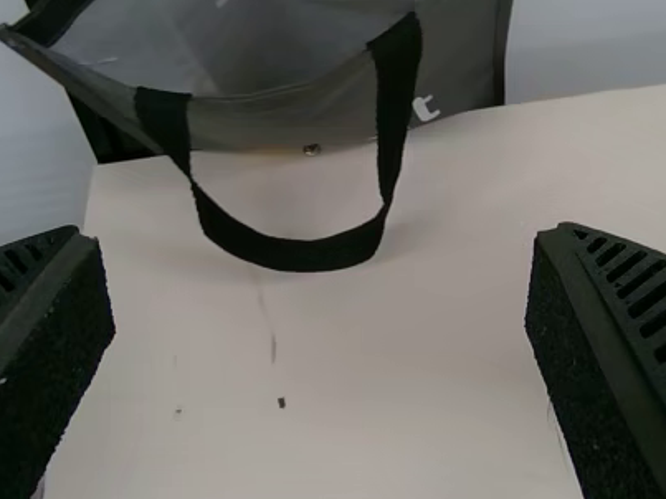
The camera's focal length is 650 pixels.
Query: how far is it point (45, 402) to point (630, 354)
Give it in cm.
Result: 8 centimetres
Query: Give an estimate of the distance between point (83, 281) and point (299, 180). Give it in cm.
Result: 38 centimetres
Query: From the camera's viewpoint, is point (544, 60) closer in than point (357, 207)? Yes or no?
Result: no
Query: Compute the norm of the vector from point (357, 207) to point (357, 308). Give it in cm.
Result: 9 centimetres
